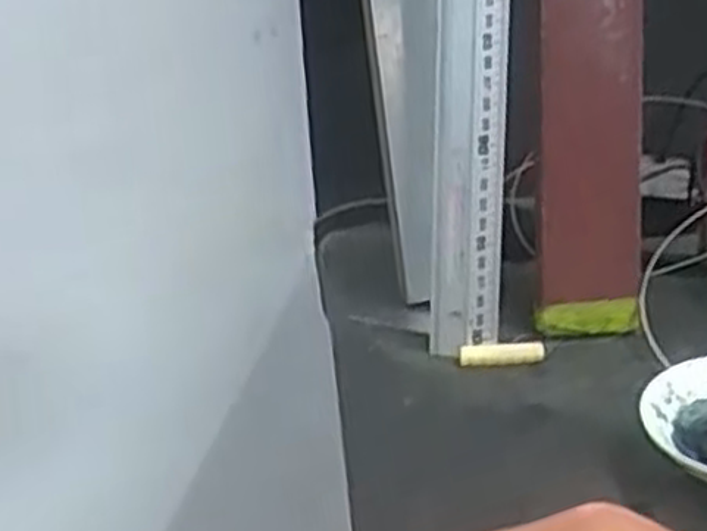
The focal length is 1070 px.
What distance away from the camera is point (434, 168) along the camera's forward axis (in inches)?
22.00

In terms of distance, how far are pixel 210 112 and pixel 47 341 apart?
261 millimetres

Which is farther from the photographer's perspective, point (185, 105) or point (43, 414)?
point (43, 414)

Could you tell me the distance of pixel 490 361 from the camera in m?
0.552

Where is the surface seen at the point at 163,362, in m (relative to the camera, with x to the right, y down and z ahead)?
(-0.155, 0.080, 0.883)

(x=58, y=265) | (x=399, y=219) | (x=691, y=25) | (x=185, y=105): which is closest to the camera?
(x=399, y=219)

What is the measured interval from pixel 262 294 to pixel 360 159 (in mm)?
154

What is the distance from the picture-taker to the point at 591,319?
0.566 metres

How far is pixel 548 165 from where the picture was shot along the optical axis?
22.42 inches

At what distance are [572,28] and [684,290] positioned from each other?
0.182 metres

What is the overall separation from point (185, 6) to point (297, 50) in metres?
0.079

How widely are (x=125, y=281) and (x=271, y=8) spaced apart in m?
0.272

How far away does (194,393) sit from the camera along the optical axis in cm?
89.0

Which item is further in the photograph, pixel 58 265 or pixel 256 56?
pixel 58 265

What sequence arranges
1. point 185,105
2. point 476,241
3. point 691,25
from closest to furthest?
point 476,241 < point 691,25 < point 185,105

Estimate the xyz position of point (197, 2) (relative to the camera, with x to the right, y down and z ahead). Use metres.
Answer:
(-0.101, -0.171, 0.705)

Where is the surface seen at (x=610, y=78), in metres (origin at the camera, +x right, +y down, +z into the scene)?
(0.134, -0.097, 0.559)

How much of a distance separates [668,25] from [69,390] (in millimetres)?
552

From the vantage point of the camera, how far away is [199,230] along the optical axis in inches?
32.00

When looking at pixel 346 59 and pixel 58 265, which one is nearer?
pixel 346 59

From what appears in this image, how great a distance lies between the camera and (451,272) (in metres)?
0.563

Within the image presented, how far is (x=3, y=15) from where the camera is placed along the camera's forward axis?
2.376 feet

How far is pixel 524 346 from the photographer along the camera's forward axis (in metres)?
0.550
